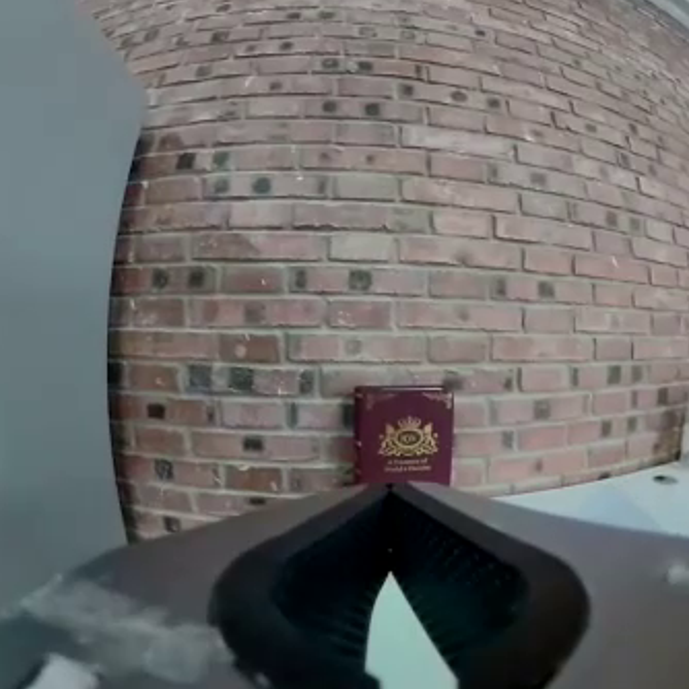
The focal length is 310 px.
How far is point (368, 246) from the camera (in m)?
0.529
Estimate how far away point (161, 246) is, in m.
0.495
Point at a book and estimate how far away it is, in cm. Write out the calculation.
Pixel: (401, 425)
Endpoints: (355, 435), (452, 435)
Size in the image = 452 - 355 = 97 px
Actual size ~ 15.6 cm
Depth = focal length * actual size / size in the image = 310 * 15.6 / 97 = 49.9 cm
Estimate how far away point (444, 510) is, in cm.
8.0
